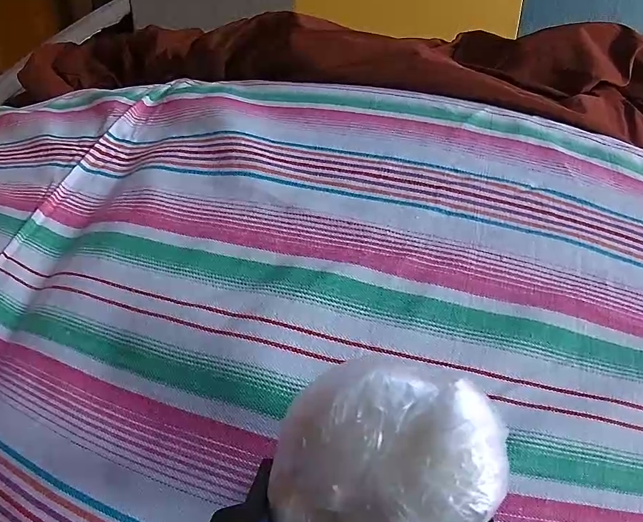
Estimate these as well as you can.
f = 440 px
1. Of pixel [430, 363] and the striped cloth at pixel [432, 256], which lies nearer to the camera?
pixel [430, 363]
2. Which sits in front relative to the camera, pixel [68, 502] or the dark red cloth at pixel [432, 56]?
pixel [68, 502]
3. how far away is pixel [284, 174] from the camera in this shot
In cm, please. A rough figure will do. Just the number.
20
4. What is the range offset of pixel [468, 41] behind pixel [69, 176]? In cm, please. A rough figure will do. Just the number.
16
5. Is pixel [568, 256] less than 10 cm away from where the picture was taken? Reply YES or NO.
NO
